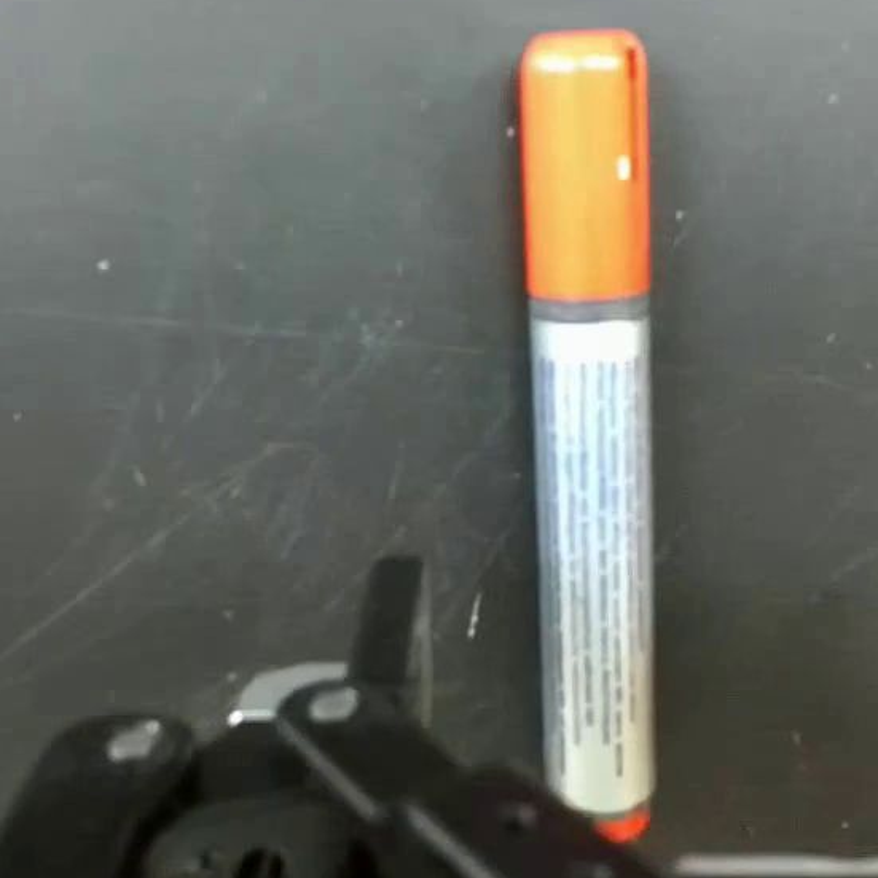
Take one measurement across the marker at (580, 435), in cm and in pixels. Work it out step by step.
Actual size ≈ 1.8 cm
Edge pixels: (534, 437), (651, 433)
Apparent size = √((651 - 534)² + (437 - 433)²) = 117 px
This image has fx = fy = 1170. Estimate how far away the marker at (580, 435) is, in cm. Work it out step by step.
Depth = focal length · actual size / apparent size = 1170 · 1.8 / 117 = 18.0 cm
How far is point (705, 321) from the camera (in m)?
0.189
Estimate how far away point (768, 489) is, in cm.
19.9
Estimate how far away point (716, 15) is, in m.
0.174
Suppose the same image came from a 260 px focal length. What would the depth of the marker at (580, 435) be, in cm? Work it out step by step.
Depth = focal length · actual size / apparent size = 260 · 1.8 / 117 = 4.0 cm
